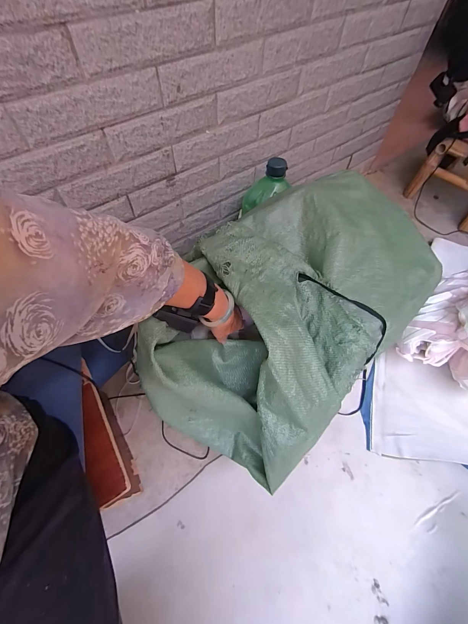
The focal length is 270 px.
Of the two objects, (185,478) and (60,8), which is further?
(185,478)

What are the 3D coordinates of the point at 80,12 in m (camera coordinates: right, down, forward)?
(-0.208, -0.406, 0.369)

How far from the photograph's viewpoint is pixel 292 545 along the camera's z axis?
584 mm

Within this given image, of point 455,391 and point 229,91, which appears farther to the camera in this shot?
point 455,391

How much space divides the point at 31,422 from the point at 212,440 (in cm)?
31.2

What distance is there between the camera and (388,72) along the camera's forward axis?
2.789 feet

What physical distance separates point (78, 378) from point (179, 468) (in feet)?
1.108

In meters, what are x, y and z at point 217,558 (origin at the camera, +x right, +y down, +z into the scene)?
(-0.036, 0.522, 0.579)

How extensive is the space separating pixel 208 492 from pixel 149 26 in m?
0.892

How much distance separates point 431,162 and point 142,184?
1090mm

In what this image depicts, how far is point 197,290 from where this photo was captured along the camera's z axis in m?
0.377

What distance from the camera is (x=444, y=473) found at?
654 millimetres

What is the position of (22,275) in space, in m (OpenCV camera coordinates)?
(-0.145, -0.025, 0.187)

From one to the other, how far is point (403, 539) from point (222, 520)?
1.298ft

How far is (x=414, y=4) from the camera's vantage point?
730 millimetres

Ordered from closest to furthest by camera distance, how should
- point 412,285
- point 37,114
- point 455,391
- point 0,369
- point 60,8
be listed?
point 0,369
point 60,8
point 37,114
point 412,285
point 455,391

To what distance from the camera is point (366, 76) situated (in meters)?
0.801

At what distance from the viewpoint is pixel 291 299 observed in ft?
1.530

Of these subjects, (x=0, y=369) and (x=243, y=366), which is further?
(x=243, y=366)

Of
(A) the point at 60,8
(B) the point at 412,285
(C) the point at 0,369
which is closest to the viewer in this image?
(C) the point at 0,369

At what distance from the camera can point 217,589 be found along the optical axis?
0.553m

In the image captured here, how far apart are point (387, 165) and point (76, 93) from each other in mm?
1383

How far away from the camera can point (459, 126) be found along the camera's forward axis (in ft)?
3.222
